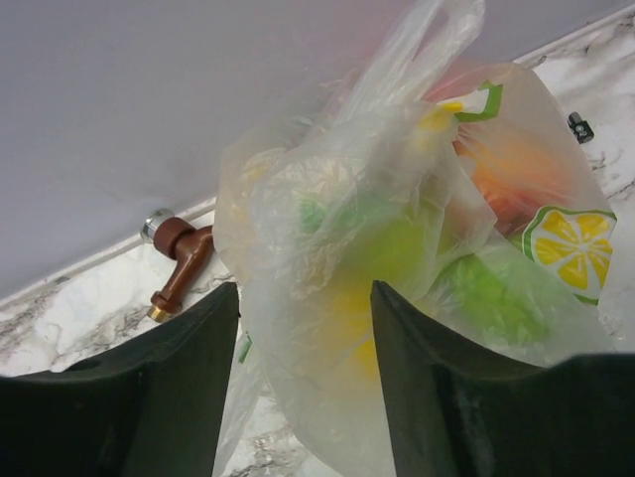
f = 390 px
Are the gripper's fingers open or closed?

Open

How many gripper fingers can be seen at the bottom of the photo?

Two

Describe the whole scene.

A dark two-fingered gripper reaches over a white, marble-patterned surface towards translucent plastic with yellow, green and orange colours showing. To the left lies a bent brown object with a silvery end, and a small dark object sits near the right edge. A plain grey surface fills the upper left.

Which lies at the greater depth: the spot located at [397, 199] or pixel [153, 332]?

The farther one is the spot located at [397, 199].

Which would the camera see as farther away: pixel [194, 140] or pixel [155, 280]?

Pixel [155, 280] is the more distant one.

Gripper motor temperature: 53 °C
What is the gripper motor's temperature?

53 °C

